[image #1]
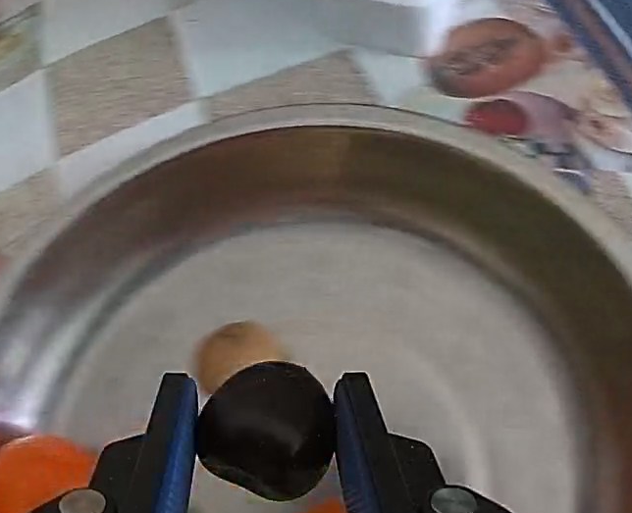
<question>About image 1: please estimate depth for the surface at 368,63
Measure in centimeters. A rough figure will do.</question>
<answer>approx. 23 centimetres</answer>
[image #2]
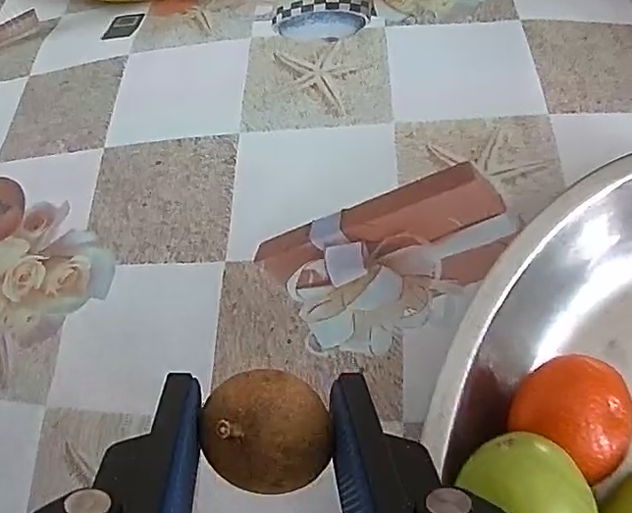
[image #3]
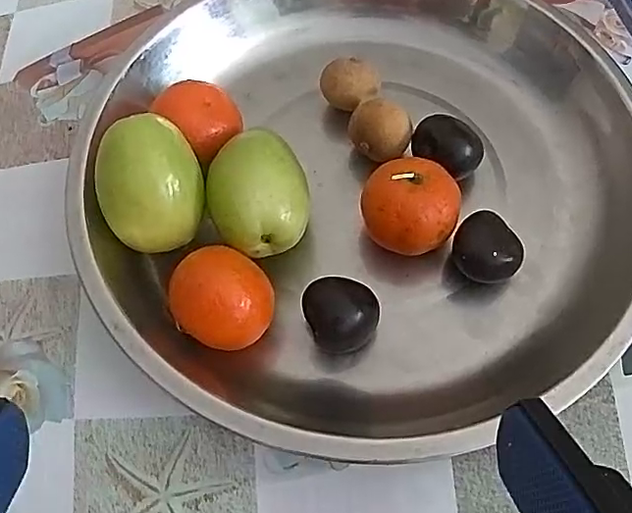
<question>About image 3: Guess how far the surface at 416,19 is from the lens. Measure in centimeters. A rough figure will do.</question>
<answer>approx. 28 centimetres</answer>
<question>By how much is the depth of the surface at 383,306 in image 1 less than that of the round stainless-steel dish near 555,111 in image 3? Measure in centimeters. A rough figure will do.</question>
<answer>6 centimetres</answer>
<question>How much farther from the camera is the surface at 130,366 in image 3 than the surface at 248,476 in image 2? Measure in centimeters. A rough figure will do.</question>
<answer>11 centimetres</answer>
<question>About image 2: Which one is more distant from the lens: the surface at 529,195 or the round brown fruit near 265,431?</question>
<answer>the surface at 529,195</answer>
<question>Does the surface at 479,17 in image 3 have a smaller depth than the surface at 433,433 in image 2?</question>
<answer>no</answer>
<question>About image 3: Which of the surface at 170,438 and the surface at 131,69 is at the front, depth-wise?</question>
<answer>the surface at 170,438</answer>
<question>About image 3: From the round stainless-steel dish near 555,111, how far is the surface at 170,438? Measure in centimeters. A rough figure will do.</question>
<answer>approx. 21 centimetres</answer>
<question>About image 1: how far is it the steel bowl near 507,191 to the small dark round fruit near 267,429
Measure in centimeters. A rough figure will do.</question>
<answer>approx. 10 centimetres</answer>
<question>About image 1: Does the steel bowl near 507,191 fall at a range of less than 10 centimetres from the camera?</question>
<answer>no</answer>
